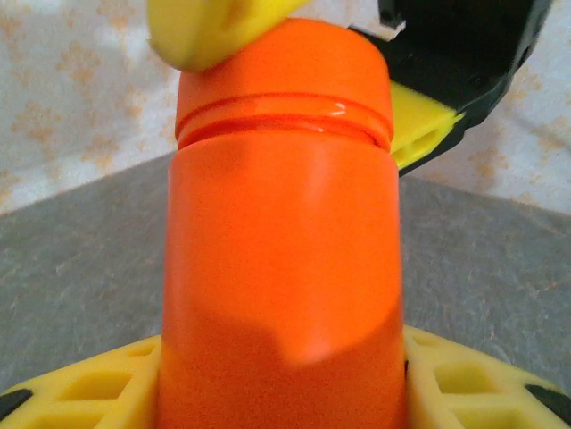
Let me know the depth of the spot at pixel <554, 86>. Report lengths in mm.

493 mm.

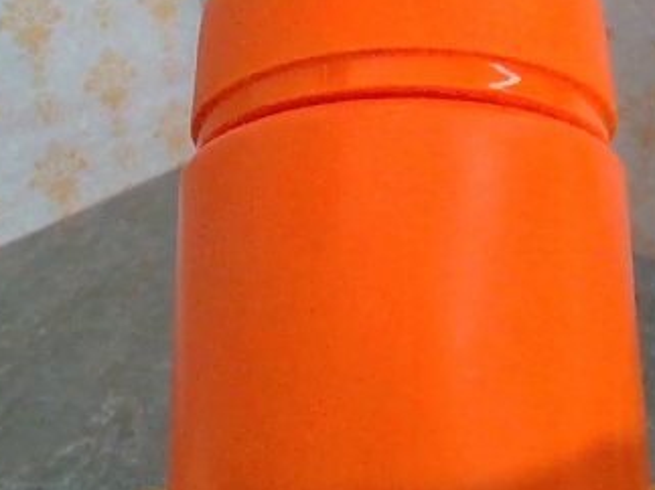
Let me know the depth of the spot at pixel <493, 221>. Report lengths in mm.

70 mm.

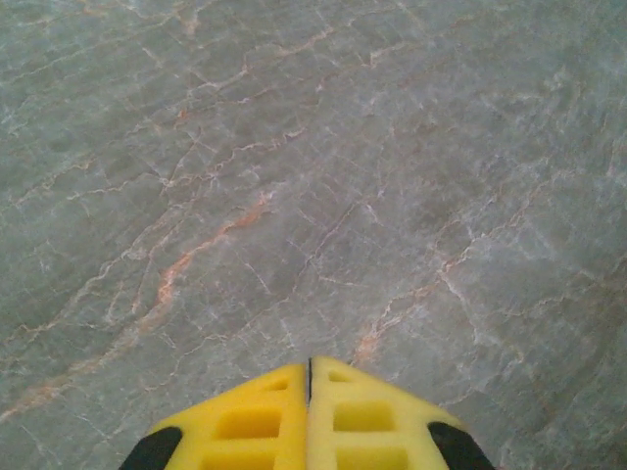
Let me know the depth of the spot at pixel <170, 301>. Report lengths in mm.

209 mm.

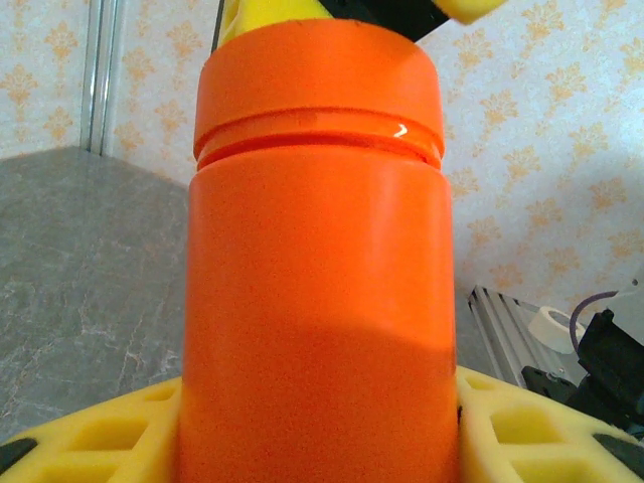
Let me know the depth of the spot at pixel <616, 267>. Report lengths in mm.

653 mm.

